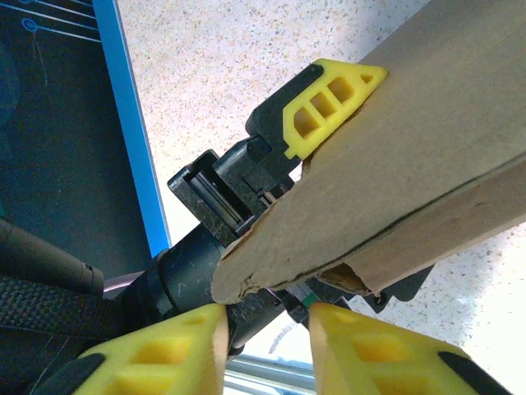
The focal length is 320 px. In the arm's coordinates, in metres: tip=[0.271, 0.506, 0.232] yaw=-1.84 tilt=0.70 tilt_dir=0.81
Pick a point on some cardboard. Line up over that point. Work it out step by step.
Cardboard: pixel (421, 177)
Where the gripper would land: (318, 285)
Offset right in the picture ≈ 0.040 m
Offset up in the picture ≈ 0.044 m
Picture right, in the arm's axes = (cos(yaw), sin(yaw)) = (cos(-1.84), sin(-1.84)) = (-0.266, -0.964)
Picture up, in the arm's axes = (-sin(yaw), cos(yaw)) = (0.964, -0.266)
Move = offset right × picture right + offset up × picture up = 0.040 × (-0.266, -0.964) + 0.044 × (0.964, -0.266) = (0.032, -0.050) m
New position = tip + move = (0.271, 0.506) + (0.032, -0.050) = (0.303, 0.456) m
Length of the move = √(0.032² + (-0.050)²) = 0.059 m
Lined up already (within 0.02 m)? 0.059 ≥ 0.02, so no
